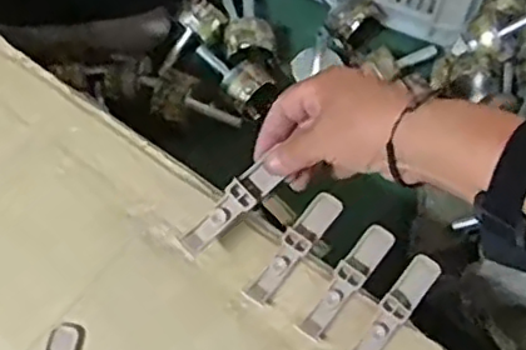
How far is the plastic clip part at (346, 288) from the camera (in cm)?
49.5
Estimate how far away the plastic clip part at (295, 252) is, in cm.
50.4
